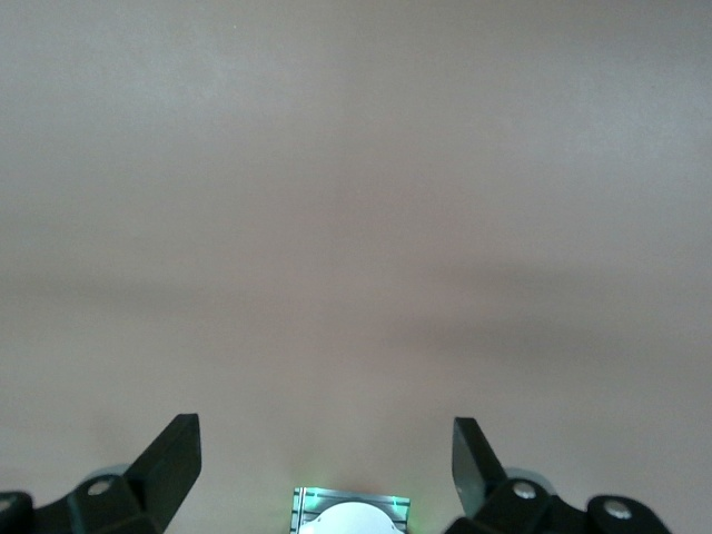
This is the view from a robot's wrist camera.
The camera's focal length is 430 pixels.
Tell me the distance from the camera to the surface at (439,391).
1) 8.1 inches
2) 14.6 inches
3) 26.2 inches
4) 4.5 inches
3
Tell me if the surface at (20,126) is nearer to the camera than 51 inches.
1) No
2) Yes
2
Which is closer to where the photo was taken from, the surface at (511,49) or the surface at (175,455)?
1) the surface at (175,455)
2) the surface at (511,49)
1
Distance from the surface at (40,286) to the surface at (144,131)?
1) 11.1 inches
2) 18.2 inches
1
